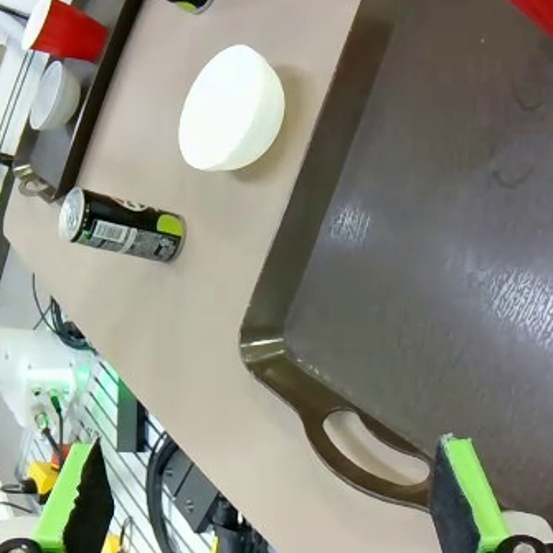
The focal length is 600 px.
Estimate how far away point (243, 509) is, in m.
0.457
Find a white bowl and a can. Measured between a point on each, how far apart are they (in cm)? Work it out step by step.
White bowl: at (233, 104), depth: about 47.8 cm
Can: at (98, 220), depth: about 52.5 cm
Gap in the image plane: about 15.3 cm
Depth gap = 52.5 - 47.8 = 4.7 cm
Distance = sqrt(gap in the image plane^2 + depth gap^2) = sqrt(15.3^2 + 4.7^2) = 16.0 cm
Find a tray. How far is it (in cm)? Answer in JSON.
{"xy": [479, 269], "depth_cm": 33.9}
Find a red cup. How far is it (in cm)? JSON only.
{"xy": [61, 30], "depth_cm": 78.0}
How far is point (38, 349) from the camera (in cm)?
100.5
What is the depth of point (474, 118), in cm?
35.5
